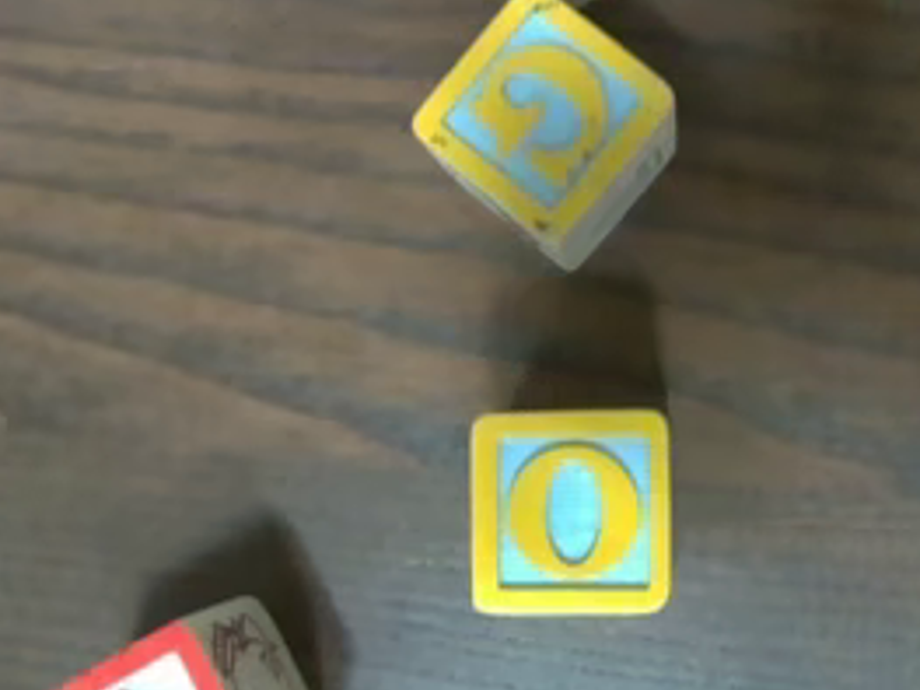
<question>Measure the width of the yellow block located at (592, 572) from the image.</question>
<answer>0.029 m</answer>
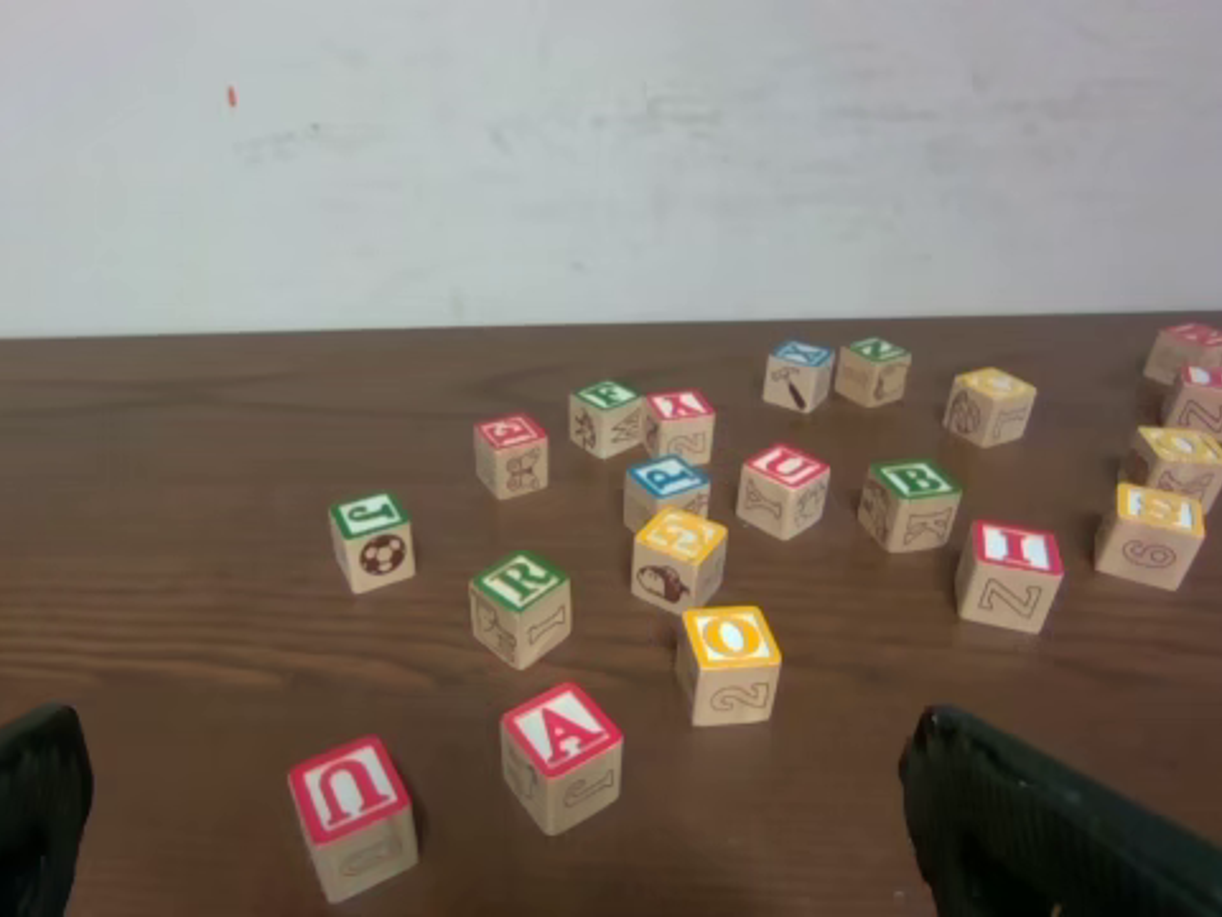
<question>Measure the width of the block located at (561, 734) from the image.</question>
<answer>0.041 m</answer>
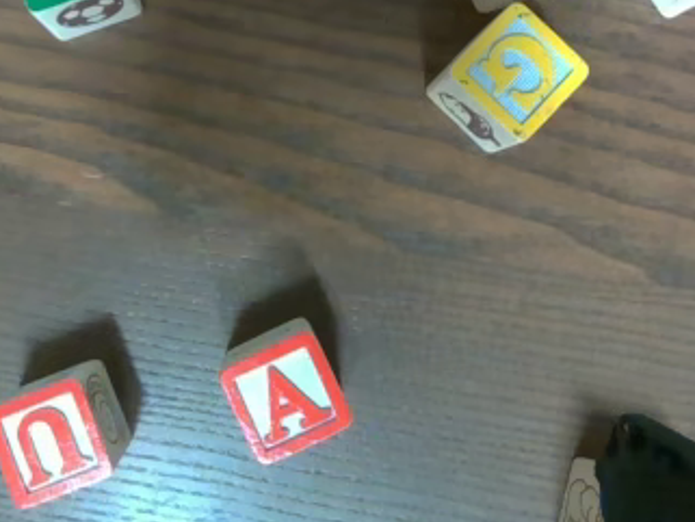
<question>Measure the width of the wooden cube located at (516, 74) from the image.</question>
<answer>0.036 m</answer>
